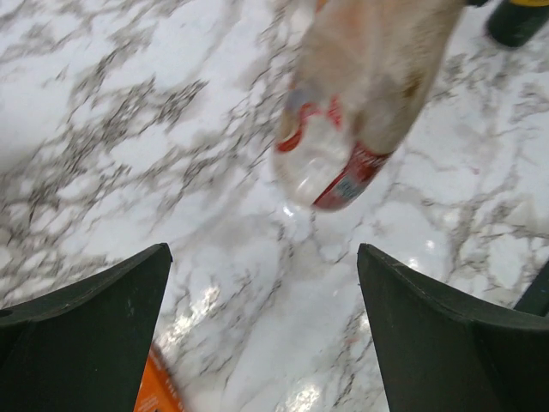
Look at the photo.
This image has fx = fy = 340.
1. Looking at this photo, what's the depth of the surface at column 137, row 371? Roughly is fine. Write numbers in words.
twelve centimetres
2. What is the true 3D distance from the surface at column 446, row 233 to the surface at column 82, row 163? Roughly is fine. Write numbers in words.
thirty-six centimetres
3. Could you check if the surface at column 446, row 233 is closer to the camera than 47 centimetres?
yes
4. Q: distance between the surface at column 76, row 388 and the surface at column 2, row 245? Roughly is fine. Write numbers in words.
twenty-nine centimetres
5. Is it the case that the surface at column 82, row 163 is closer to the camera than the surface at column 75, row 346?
no
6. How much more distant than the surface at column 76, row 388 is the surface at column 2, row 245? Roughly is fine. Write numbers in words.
twenty-one centimetres
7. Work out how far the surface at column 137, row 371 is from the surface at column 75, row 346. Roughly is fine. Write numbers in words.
four centimetres
